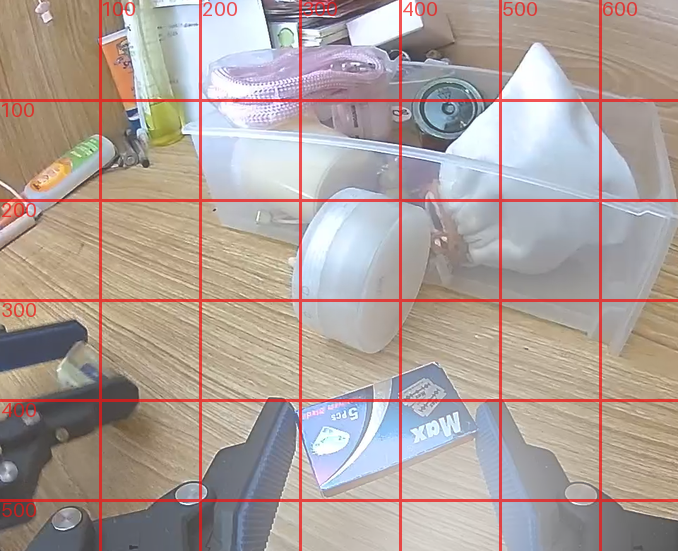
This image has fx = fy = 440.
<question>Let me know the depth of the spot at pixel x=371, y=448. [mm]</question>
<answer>The depth of the spot at pixel x=371, y=448 is 110mm.</answer>
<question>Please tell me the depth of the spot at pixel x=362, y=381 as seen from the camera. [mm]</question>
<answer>From where the picture was taken, the spot at pixel x=362, y=381 is about 177mm away.</answer>
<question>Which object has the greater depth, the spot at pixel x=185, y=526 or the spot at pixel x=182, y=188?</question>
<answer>Between the spot at pixel x=185, y=526 and the spot at pixel x=182, y=188, the one lying at greater depth is the spot at pixel x=182, y=188.</answer>
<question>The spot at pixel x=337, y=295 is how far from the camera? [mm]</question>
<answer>Looking through the camera, the spot at pixel x=337, y=295 is about 153mm away.</answer>
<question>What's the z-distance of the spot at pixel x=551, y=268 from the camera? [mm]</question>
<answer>The camera sees the spot at pixel x=551, y=268 at a depth of 166mm.</answer>
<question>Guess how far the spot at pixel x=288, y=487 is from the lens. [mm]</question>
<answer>The spot at pixel x=288, y=487 is at a depth of 143mm.</answer>
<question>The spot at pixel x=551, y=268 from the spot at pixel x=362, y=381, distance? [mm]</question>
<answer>Going straight from the spot at pixel x=551, y=268 to the spot at pixel x=362, y=381 covers 93mm.</answer>
